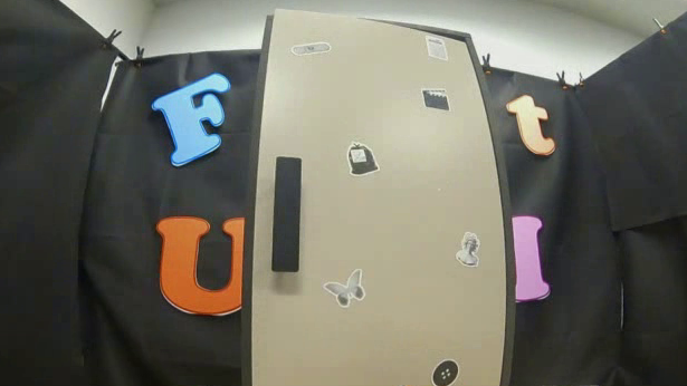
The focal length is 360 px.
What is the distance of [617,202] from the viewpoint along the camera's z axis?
0.902 meters

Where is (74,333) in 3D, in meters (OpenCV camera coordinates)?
(-0.739, 0.413, 0.700)

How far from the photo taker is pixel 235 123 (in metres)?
0.997

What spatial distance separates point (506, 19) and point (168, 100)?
5.557 feet

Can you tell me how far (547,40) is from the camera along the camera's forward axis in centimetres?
144.9

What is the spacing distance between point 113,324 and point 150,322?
12.5cm

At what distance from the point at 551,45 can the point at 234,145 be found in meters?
1.594

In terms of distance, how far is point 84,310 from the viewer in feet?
2.477

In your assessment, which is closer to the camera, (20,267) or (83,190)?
(20,267)

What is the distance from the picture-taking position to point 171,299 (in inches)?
32.10

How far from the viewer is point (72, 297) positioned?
72.7cm

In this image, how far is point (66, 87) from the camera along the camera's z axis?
77.9cm

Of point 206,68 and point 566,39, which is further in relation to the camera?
point 566,39

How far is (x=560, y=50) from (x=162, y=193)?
184.9 centimetres

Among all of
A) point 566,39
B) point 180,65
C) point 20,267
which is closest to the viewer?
point 20,267

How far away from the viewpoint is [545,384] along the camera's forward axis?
0.768m

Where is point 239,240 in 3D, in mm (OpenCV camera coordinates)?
(-268, 136, 885)

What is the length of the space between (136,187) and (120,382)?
25.54 inches

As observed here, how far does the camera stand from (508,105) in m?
1.068

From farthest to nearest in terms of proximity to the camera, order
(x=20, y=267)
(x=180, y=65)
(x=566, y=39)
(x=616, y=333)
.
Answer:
(x=566, y=39)
(x=180, y=65)
(x=616, y=333)
(x=20, y=267)

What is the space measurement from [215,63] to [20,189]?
2.431 ft

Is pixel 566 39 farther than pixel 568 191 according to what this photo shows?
Yes

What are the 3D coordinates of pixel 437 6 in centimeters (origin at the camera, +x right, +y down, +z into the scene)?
(52.4, -117.6, 166.6)
